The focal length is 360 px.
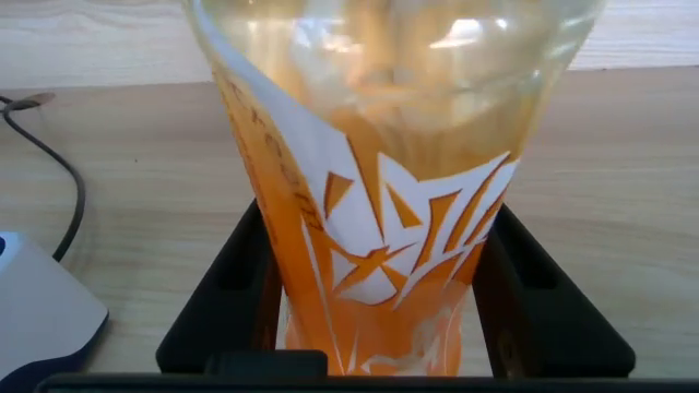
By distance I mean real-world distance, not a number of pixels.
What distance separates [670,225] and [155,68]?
1.616ft

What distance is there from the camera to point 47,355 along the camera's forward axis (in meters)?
0.148

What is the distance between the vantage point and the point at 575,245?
199 millimetres

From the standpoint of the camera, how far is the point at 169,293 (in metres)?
0.198

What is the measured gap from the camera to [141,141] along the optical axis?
1.073ft

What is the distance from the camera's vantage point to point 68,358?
0.517 ft

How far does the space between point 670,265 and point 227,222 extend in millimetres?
253

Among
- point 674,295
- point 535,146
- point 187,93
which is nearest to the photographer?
point 674,295

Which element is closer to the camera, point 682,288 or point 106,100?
point 682,288

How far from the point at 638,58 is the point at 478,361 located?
1.211 ft

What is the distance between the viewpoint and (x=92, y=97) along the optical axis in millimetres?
412

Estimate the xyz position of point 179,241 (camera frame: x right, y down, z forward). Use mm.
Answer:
(-108, 29, 226)

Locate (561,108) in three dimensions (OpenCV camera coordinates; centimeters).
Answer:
(18.5, -7.7, 30.8)

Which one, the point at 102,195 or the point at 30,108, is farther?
the point at 30,108

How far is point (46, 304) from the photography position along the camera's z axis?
148 mm

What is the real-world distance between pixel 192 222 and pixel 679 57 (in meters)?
0.469

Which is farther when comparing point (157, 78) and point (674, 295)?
point (157, 78)

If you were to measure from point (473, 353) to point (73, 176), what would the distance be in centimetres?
32.7

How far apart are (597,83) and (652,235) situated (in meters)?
0.204

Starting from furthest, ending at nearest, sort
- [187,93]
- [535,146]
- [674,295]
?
[187,93], [535,146], [674,295]

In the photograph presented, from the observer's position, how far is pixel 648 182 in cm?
22.9

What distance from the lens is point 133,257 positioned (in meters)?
0.221

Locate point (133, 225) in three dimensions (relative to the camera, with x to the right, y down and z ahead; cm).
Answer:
(-14.7, 2.0, 24.2)
